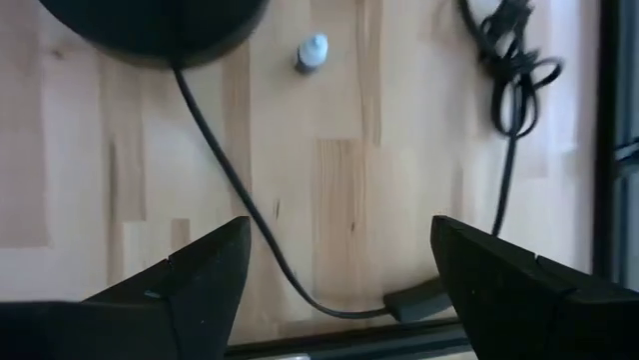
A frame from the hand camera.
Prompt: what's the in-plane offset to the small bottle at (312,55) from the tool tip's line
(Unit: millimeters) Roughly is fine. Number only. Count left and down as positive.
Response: (15, -56)

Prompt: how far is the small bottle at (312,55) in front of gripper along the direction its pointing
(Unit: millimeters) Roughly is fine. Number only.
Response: 124

